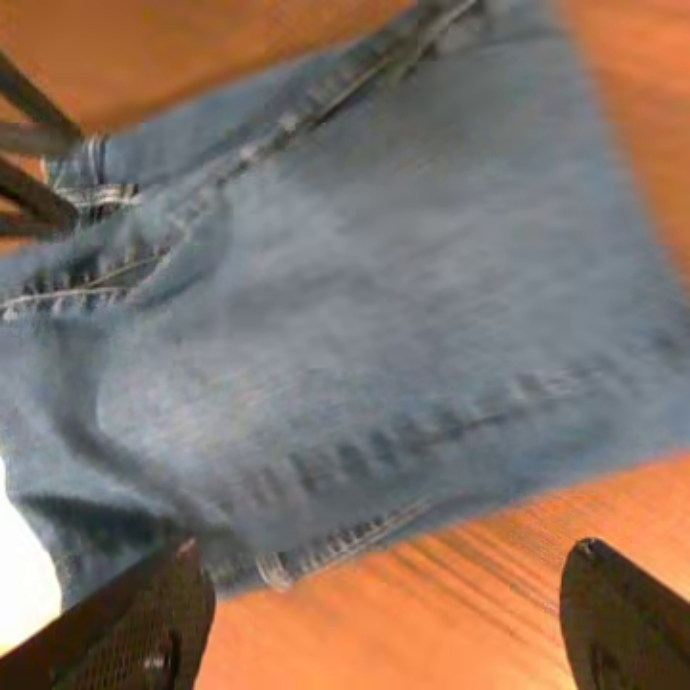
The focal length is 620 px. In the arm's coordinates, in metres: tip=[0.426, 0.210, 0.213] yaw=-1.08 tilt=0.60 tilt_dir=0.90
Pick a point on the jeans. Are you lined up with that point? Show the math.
Jeans: pixel (347, 305)
Spot straight below the gripper: (499, 464)
Offset right in the image ≈ -0.071 m
Offset up in the image ≈ 0.078 m
Image right, in the arm's axes = (cos(yaw), sin(yaw)) = (cos(-1.08), sin(-1.08)) = (0.471, -0.882)
Image up, in the arm's axes = (-sin(yaw), cos(yaw)) = (0.882, 0.471)
Move = offset right × image right + offset up × image up = -0.071 × (0.471, -0.882) + 0.078 × (0.882, 0.471) = (0.035, 0.099) m
Target = tip + move = (0.426, 0.210) + (0.035, 0.099) = (0.461, 0.309) m
Length of the move = √(0.035² + 0.099²) = 0.105 m
Lined up (within 0.02 m)? 0.105 ≥ 0.02, so no
